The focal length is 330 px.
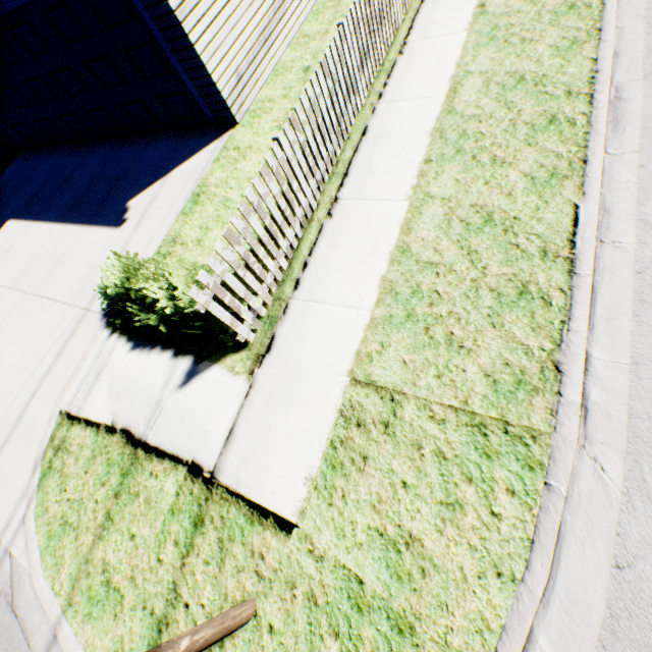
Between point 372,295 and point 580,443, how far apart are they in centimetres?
246

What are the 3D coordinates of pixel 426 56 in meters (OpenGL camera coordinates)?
(1.82, 4.88, -5.90)

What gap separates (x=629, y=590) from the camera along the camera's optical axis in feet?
7.62

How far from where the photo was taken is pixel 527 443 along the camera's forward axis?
9.28 feet

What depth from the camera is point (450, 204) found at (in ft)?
13.9

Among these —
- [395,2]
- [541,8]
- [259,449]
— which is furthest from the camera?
[395,2]

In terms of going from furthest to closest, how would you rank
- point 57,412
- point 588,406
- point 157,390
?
1. point 57,412
2. point 157,390
3. point 588,406

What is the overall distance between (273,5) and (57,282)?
789 cm

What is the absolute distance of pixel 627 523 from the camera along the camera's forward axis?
2486 millimetres

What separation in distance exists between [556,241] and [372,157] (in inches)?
117

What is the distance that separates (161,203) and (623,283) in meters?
7.71

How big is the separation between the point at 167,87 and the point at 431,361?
809 cm

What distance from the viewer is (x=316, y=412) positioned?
3596mm

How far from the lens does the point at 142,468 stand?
401 centimetres

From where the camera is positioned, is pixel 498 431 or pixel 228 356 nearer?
pixel 498 431

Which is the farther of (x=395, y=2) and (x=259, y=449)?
(x=395, y=2)

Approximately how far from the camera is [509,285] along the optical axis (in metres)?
3.50

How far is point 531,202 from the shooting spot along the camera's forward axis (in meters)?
3.87

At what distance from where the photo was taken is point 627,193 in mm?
3650

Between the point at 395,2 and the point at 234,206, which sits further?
the point at 395,2

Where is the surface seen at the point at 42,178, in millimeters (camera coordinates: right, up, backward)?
(-8560, 4442, -9836)

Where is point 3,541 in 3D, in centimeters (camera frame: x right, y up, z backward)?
(-427, -285, -431)

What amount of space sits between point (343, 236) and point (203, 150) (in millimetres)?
4833
